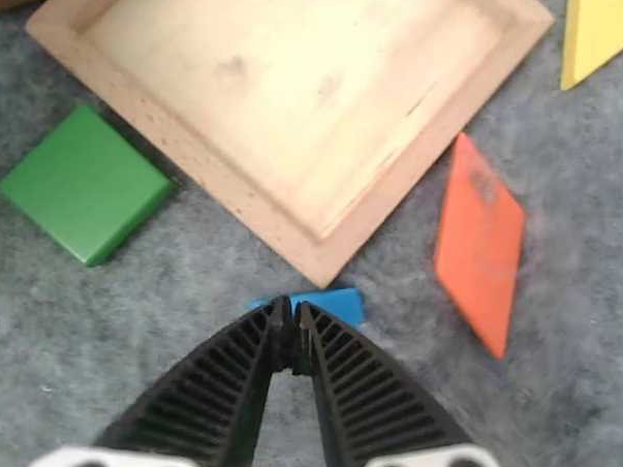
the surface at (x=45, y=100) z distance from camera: 15.2 centimetres
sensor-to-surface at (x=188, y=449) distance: 7.9 centimetres
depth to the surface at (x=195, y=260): 15.2 centimetres
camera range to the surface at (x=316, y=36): 15.8 centimetres
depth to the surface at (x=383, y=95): 15.8 centimetres
